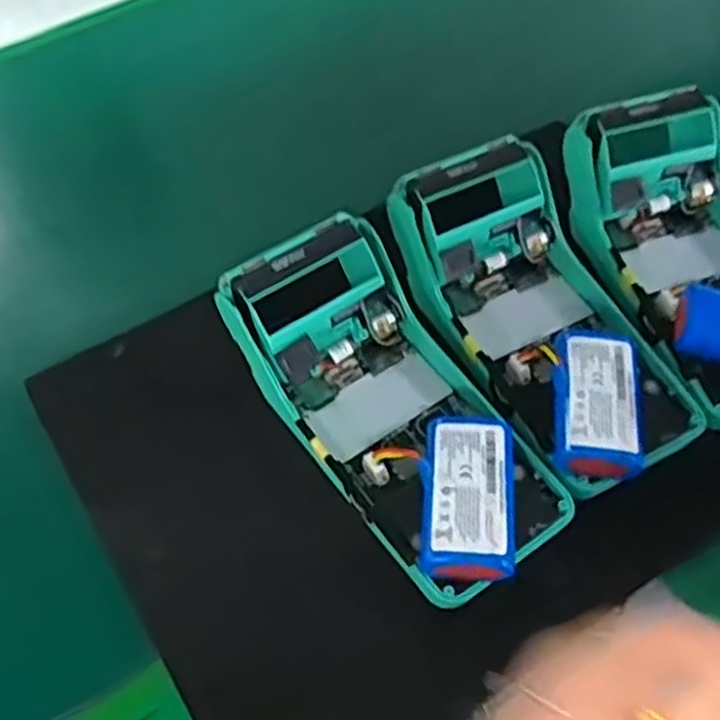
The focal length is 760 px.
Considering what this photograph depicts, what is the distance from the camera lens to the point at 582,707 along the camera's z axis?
0.618ft

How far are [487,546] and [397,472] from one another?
0.200ft

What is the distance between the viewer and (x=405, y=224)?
366 mm

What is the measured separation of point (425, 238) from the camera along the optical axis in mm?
360

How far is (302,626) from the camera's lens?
325 millimetres

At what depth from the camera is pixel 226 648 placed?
31.1 centimetres

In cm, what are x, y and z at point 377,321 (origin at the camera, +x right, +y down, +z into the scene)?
(0.8, -1.7, 35.3)

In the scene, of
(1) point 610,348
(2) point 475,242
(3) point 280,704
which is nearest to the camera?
(3) point 280,704

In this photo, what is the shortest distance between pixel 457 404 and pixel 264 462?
0.304ft

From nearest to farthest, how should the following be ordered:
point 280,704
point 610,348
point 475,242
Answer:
point 280,704
point 610,348
point 475,242

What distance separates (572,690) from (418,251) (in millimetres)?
223

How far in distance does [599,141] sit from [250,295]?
0.616 feet

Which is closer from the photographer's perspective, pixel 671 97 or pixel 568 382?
pixel 568 382

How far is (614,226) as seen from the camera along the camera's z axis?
41.0 cm

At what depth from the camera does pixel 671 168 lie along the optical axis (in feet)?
1.263

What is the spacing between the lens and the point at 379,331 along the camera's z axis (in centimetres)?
35.3

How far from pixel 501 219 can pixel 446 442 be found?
0.119 m

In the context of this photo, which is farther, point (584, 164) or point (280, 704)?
point (584, 164)

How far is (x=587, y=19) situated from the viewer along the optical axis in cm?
100.1

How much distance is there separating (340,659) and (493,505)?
9.6cm

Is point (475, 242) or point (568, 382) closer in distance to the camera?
point (568, 382)

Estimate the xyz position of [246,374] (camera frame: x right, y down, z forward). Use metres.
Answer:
(-0.052, 0.007, 0.357)

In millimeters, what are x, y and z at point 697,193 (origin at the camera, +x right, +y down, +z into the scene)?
(175, -86, 394)
